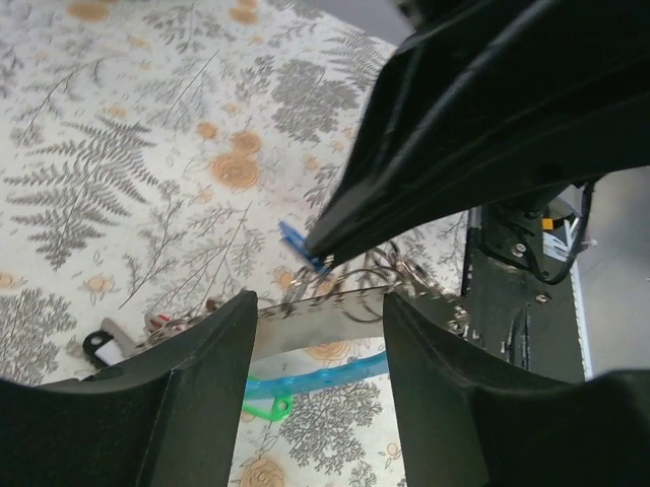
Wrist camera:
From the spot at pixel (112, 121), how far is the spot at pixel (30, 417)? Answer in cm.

My estimate is 37 centimetres.

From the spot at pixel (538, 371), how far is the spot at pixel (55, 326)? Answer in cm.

My estimate is 37 centimetres.

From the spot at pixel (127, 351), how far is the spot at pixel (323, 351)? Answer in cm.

My estimate is 13 centimetres.

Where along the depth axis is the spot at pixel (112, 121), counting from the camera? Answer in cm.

I'd say 35 centimetres.

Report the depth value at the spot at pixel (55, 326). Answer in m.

Roughly 0.24 metres from the viewpoint.

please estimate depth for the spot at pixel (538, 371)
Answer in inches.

That's 13 inches.

